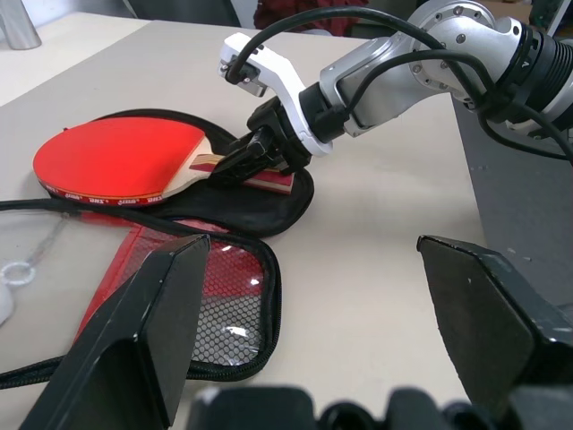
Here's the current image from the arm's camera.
<question>26 centimeters: is the paddle at (121, 160) farther than that from the camera?</question>
<answer>yep</answer>
<question>i need the depth for the open case at (243, 202)</question>
<answer>about 33.3 centimeters</answer>
<question>From where the camera stands, is the surface at (166, 281) or the surface at (232, 146) closer?</question>
<answer>the surface at (166, 281)</answer>
<question>Please tell me the depth of the surface at (396, 115) as seen from the camera.</question>
<answer>about 28.1 centimeters</answer>
